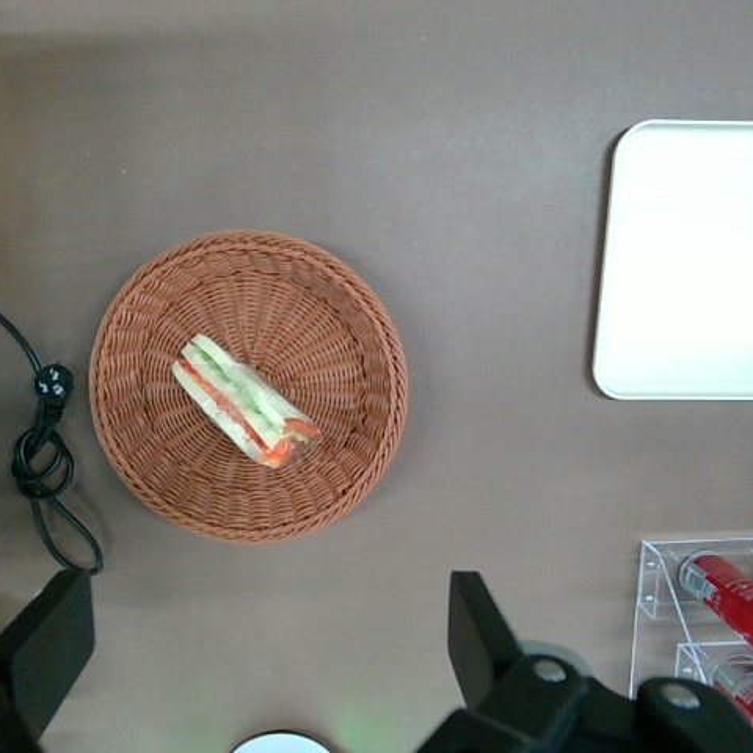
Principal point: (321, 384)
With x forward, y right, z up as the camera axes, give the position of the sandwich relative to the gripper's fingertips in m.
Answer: [0.356, -0.054, 0.039]
